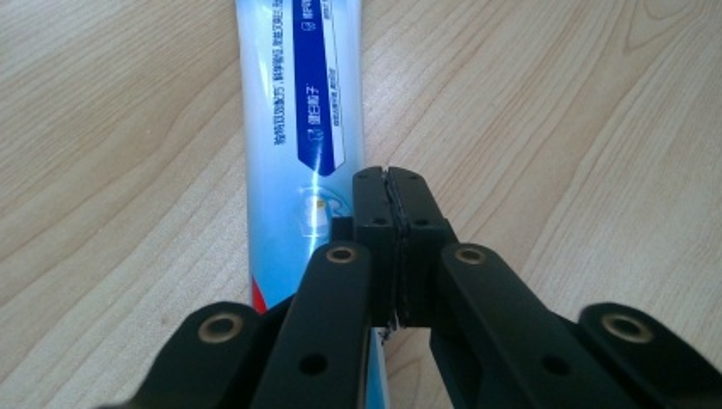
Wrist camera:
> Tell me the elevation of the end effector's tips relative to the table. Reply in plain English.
The drop is 3.0 cm.
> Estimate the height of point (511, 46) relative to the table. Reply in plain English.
Its height is 0.0 cm.
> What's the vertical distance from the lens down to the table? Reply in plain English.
It's 13.6 cm up.
